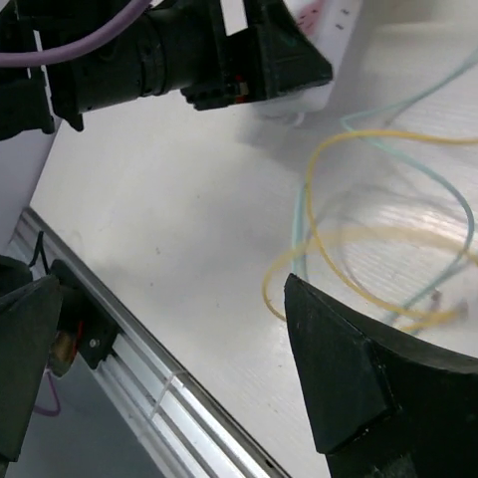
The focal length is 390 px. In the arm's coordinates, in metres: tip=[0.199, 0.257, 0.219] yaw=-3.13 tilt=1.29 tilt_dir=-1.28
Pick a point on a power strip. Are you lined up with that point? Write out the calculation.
Power strip: at (328, 20)
Going straight down, the gripper lands at: (375, 321)
Offset right in the picture: about 0.010 m, ignoring height (the point only appears left of the landing spot because of the viewpoint)
Offset up in the picture: about 0.252 m
Picture right, in the arm's axes = (cos(yaw), sin(yaw)) = (cos(-3.13), sin(-3.13)) = (-1.000, -0.012)
Picture up, in the arm's axes = (-sin(yaw), cos(yaw)) = (0.012, -1.000)
Move = offset right * picture right + offset up * picture up = 0.010 * (-1.000, -0.012) + 0.252 * (0.012, -1.000) = (-0.007, -0.252) m
New position = tip + move = (0.199, 0.257) + (-0.007, -0.252) = (0.192, 0.005) m
Distance to move = sqrt((-0.007)^2 + (-0.252)^2) = 0.252 m
Lined up (within 0.02 m)? 0.252 >= 0.02, so no
